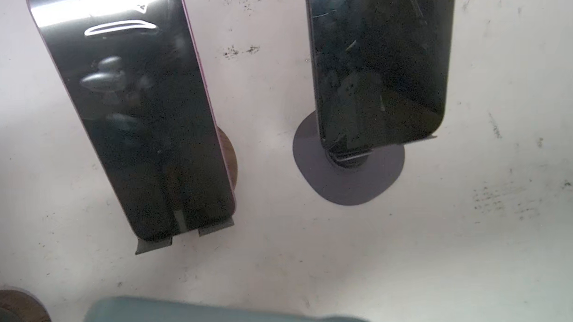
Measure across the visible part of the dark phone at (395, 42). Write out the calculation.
Real size ≈ 7.3 cm
Opposite edges: (309, 42), (451, 42)
Size in pixels = 451 - 309 = 142 px
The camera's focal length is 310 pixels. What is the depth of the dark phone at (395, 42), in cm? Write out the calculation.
Depth = focal length · real size / size in pixels = 310 · 7.3 / 142 = 15.9 cm
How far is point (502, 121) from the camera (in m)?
0.249
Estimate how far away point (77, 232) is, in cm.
25.2
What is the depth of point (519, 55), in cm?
26.2
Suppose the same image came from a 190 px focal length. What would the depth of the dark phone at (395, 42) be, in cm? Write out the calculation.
Depth = focal length · real size / size in pixels = 190 · 7.3 / 142 = 9.8 cm
